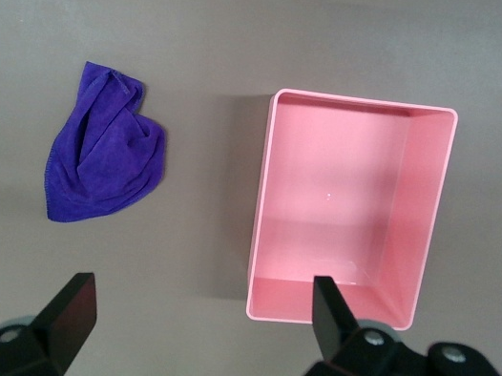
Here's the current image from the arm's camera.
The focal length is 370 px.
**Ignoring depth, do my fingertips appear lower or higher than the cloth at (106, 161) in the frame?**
lower

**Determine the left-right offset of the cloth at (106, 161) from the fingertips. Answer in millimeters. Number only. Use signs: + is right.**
-170

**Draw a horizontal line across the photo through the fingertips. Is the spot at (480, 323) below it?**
yes

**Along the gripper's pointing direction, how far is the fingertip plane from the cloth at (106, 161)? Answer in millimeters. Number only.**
381

